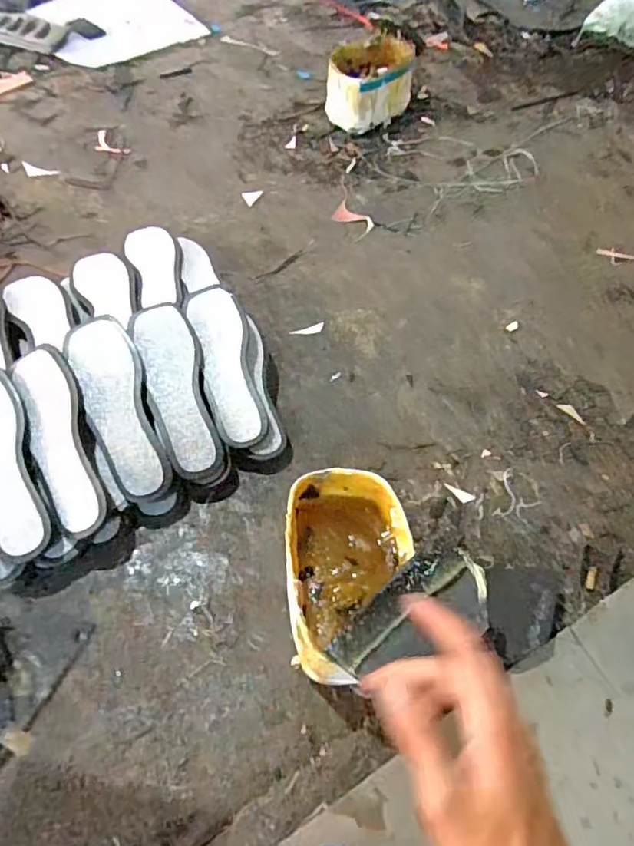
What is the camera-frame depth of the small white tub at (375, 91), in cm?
117.9
